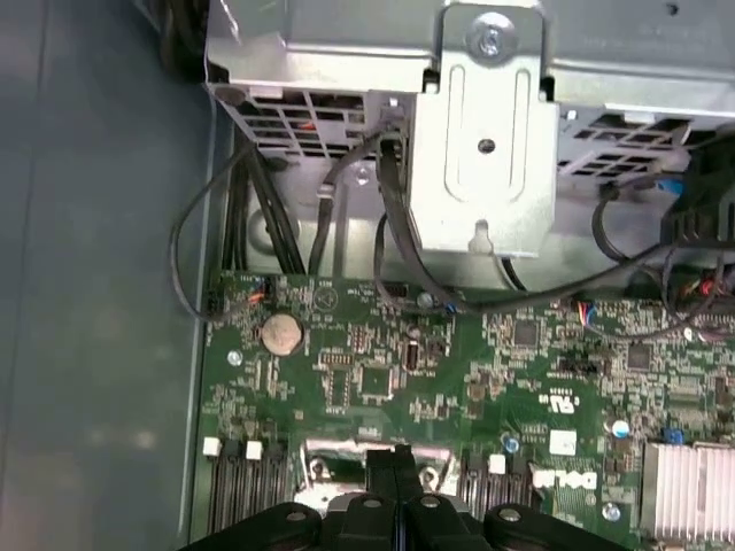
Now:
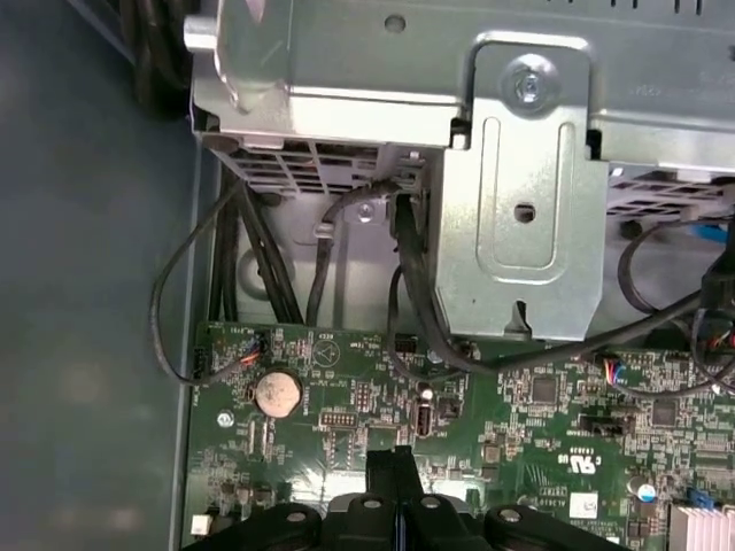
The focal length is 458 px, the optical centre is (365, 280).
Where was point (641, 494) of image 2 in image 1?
[616, 430]
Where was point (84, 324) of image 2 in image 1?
[115, 240]
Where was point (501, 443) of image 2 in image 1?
[485, 383]
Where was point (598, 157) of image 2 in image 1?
[552, 100]
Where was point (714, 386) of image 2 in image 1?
[686, 331]
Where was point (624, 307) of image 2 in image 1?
[599, 259]
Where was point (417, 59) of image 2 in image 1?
[394, 18]
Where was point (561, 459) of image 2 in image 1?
[541, 399]
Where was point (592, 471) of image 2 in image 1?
[570, 410]
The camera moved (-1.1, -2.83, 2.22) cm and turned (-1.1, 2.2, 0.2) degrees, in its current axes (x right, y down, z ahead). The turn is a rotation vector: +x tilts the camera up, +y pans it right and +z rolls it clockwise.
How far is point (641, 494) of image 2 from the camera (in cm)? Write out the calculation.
Same point in image 1: (616, 430)
Lens distortion: small
With the camera's turn undone = (616, 430) rotated by (1.1, -2.2, -0.2) degrees = (593, 417)
Parallax in y = 417 - 494 = -77 px
Pixels from centre = 417 - 280 = 137 px
Depth = (focal length · move down - pixels from centre · move ahead) / parallax = (458 · (-2.83) - 137 · 2.22) / (-77) = (-1296.14 - 304.14) / (-77) = -1600.28 / (-77) = 20.8 cm
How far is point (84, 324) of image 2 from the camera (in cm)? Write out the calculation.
Same point in image 1: (115, 240)
Lens distortion: small
With the camera's turn undone = (115, 240) rotated by (1.1, -2.2, -0.2) degrees = (91, 231)
Parallax in y = 231 - 324 = -93 px
Pixels from centre = 231 - 280 = -49 px
Depth = (focal length · move down - pixels from centre · move ahead) / parallax = (458 · (-2.83) - (-49) · 2.22) / (-93) = (-1296.14 - (-108.78)) / (-93) = -1187.36 / (-93) = 12.8 cm
